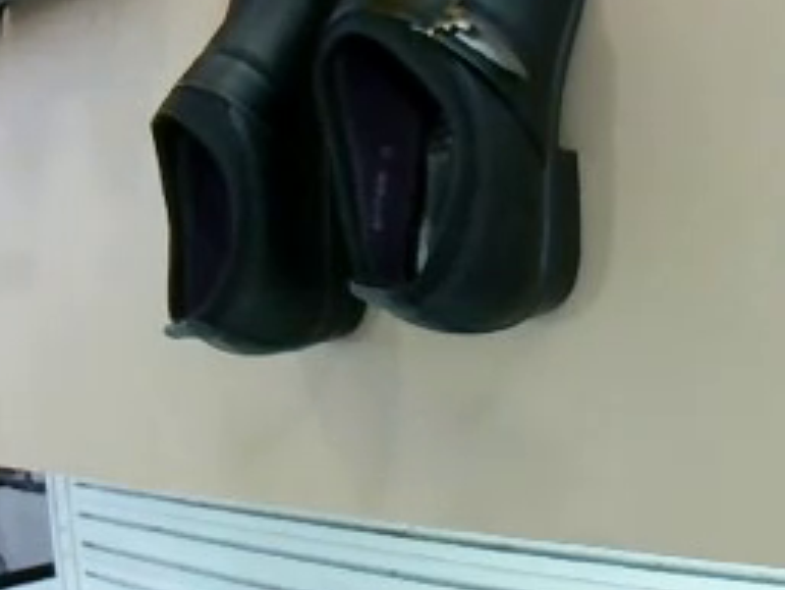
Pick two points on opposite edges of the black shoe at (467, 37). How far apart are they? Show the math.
Physical size ≈ 10.2 cm
Opposite edges: (326, 33), (573, 41)
Size in the image = √((573 − 326)² + (41 − 33)²) = 247 px
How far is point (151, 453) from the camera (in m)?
0.70
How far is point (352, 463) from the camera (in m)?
0.59
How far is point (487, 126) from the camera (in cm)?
41.8
